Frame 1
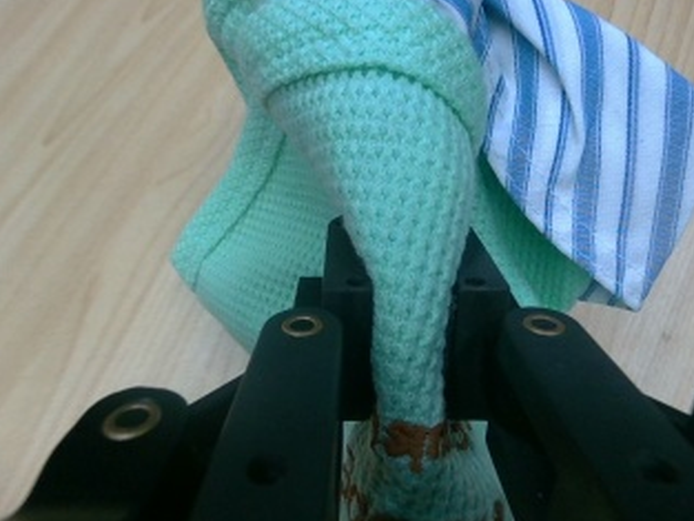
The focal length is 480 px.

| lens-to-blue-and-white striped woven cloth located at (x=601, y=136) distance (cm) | 11.2 |
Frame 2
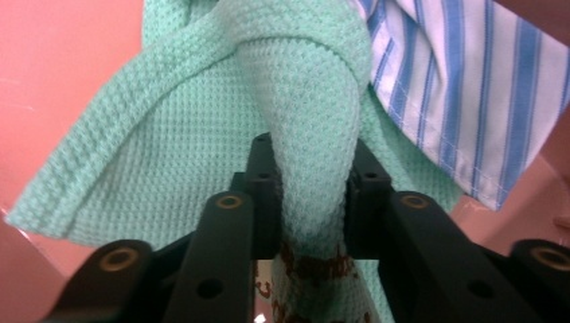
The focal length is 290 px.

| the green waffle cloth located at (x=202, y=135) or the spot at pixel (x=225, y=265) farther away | green waffle cloth located at (x=202, y=135) |
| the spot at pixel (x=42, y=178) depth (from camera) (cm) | 9.7 |
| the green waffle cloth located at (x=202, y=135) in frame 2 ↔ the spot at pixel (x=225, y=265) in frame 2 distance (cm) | 6.4 |
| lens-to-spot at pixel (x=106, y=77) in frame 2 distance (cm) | 11.1 |
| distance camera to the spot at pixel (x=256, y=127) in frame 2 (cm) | 11.2 |
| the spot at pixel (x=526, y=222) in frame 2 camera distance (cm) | 11.6 |
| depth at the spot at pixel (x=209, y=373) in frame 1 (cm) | 17.5 |
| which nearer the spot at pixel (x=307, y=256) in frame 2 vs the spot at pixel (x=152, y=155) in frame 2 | spot at pixel (x=307, y=256) in frame 2 |
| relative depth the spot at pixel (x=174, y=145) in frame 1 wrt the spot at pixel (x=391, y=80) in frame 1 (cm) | 12.3 |
